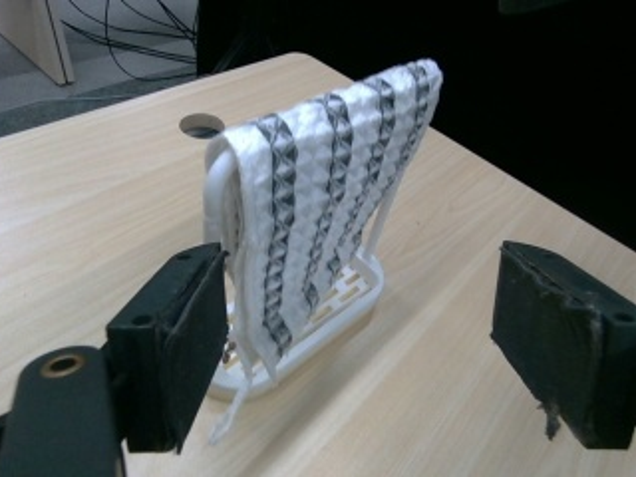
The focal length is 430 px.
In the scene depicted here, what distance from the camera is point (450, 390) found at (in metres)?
0.320

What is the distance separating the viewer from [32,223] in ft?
1.159

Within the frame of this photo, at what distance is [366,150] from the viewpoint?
0.668ft

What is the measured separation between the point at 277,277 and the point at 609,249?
0.435 m

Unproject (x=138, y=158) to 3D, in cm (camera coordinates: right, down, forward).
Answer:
(-17.7, -7.9, 42.9)

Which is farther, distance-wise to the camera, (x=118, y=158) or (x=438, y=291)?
(x=118, y=158)

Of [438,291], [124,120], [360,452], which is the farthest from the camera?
[124,120]

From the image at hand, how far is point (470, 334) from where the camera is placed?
0.358 m

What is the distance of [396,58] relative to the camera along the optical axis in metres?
1.134

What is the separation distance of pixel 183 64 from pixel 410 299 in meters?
1.696

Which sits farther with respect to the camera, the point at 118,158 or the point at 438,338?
the point at 118,158

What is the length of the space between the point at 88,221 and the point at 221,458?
0.224m

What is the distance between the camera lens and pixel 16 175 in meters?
0.384

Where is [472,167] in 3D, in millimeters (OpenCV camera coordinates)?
(190, -87, 528)

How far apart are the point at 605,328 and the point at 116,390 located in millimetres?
75

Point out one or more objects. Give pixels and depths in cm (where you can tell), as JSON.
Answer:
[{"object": "small white rack", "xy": [324, 318]}, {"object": "cloth", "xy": [334, 187], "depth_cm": 19.9}]

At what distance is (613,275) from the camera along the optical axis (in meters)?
0.443

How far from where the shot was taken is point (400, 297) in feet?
1.218
